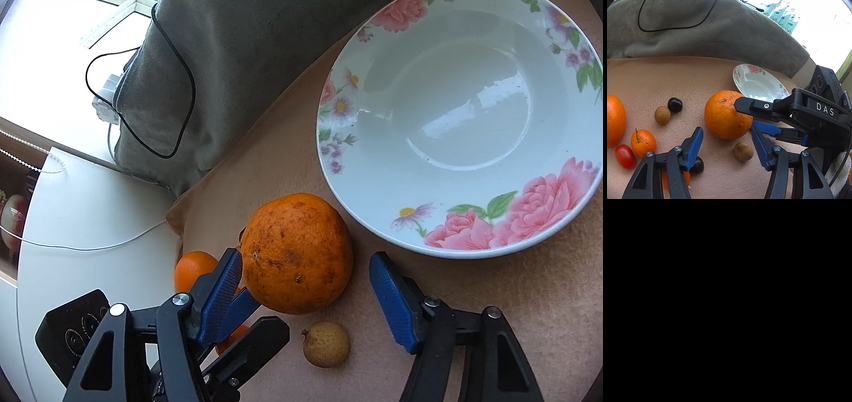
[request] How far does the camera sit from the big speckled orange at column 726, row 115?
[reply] approx. 11.7 centimetres
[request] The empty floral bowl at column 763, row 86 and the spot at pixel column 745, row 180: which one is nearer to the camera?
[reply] the spot at pixel column 745, row 180
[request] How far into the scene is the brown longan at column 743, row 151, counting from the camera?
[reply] approx. 12.4 centimetres
